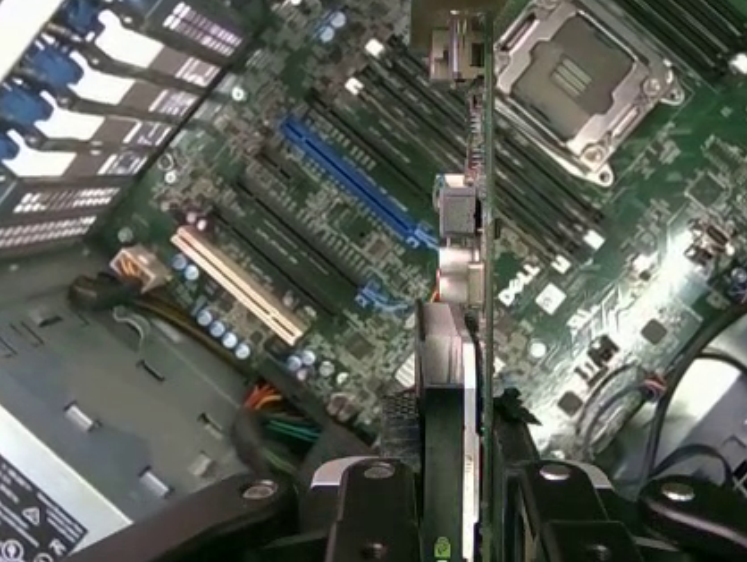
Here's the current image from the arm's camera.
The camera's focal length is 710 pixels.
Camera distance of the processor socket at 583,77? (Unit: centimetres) roughly 36.6 cm
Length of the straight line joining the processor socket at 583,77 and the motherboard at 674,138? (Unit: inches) roughly 2.3 in
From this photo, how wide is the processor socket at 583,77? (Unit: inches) roughly 3.2 in
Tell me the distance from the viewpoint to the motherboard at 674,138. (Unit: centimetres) roughly 36.6 cm
